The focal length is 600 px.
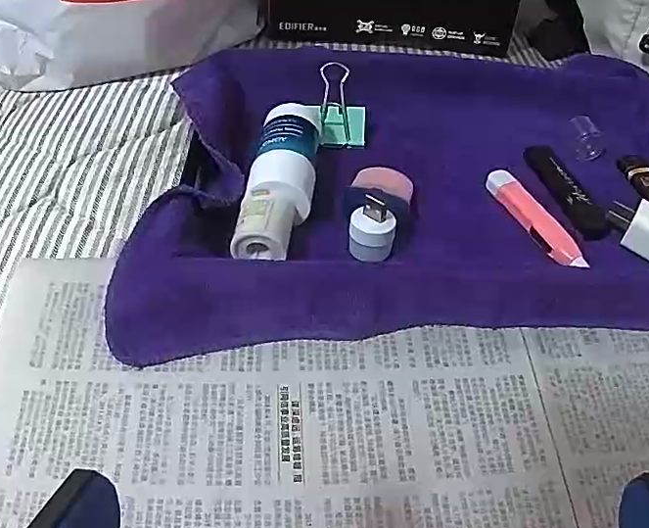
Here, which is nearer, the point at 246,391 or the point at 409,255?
the point at 246,391

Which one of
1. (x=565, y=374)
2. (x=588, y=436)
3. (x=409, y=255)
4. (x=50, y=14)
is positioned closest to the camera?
(x=588, y=436)

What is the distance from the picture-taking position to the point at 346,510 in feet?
0.743

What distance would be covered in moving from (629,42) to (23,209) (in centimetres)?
45.6

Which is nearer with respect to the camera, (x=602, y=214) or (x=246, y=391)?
(x=246, y=391)

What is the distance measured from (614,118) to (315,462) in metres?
0.342

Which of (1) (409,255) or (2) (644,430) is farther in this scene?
(1) (409,255)

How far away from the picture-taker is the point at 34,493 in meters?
0.224

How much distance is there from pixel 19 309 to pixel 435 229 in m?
0.232

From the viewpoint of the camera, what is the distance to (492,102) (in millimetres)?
416

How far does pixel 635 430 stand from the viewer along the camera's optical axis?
0.831 ft

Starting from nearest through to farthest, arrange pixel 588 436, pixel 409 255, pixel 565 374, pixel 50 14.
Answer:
1. pixel 588 436
2. pixel 565 374
3. pixel 409 255
4. pixel 50 14

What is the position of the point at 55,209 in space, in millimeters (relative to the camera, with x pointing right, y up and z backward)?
(-167, 36, -347)

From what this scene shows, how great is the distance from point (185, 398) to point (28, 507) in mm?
88

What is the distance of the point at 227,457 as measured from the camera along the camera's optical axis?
0.793 ft

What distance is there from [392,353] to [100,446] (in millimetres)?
142

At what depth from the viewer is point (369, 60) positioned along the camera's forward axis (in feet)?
1.329

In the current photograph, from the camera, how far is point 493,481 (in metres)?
0.237

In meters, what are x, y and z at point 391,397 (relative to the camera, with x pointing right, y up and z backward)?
(0.030, -0.060, -0.266)

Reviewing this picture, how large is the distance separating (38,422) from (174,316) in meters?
0.082

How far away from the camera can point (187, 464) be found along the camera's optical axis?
0.239 metres

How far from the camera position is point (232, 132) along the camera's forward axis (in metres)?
0.364

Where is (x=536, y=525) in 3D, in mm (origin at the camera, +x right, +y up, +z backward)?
(87, -108, -221)
